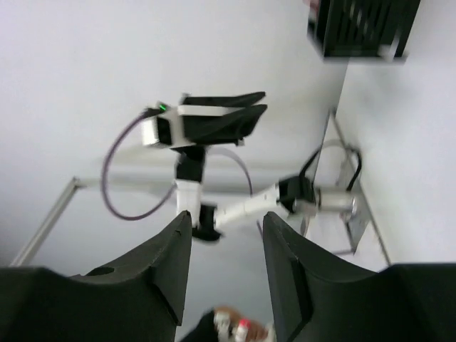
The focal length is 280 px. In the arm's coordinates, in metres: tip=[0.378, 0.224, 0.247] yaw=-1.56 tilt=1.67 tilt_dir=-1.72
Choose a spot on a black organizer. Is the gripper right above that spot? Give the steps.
Black organizer: at (363, 28)
Spot straight below the gripper: right of the image
Gap right in the image ≈ 0.386 m, ignoring height (the point only appears left of the landing spot because of the viewpoint)
Gap up in the image ≈ -0.011 m
Image right, in the arm's axes = (cos(yaw), sin(yaw)) = (cos(-1.56), sin(-1.56)) = (0.011, -1.000)
Image up, in the arm's axes = (-sin(yaw), cos(yaw)) = (1.000, 0.011)
Move = gap right · image right + gap up · image up = 0.386 · (0.011, -1.000) + (-0.011) · (1.000, 0.011) = (-0.007, -0.386) m
Target = tip + move = (0.378, 0.224) + (-0.007, -0.386) = (0.371, -0.162) m
Distance to move = √((-0.007)² + (-0.386)²) = 0.386 m
Lined up (within 0.02 m)? 0.386 ≥ 0.02, so no
